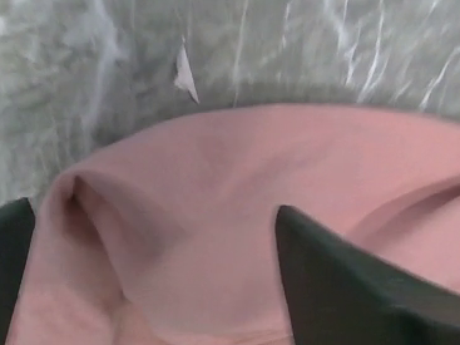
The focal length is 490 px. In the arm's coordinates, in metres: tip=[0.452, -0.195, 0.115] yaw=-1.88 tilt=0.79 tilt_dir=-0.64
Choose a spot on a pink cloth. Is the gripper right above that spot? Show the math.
Pink cloth: pixel (149, 325)
Spot straight below the gripper: (116, 181)
Error right in the picture ≈ 0.017 m
Error up in the picture ≈ -0.071 m
Picture right, in the arm's axes = (cos(yaw), sin(yaw)) = (cos(-1.88), sin(-1.88)) = (-0.304, -0.953)
Picture up, in the arm's axes = (-sin(yaw), cos(yaw)) = (0.953, -0.304)
Move = error right × picture right + error up × picture up = 0.017 × (-0.304, -0.953) + (-0.071) × (0.953, -0.304) = (-0.073, 0.005) m
New position = tip + move = (0.452, -0.195) + (-0.073, 0.005) = (0.379, -0.190) m
Distance to move = √((-0.073)² + 0.005²) = 0.073 m
Lined up (within 0.02 m)? 0.073 ≥ 0.02, so no
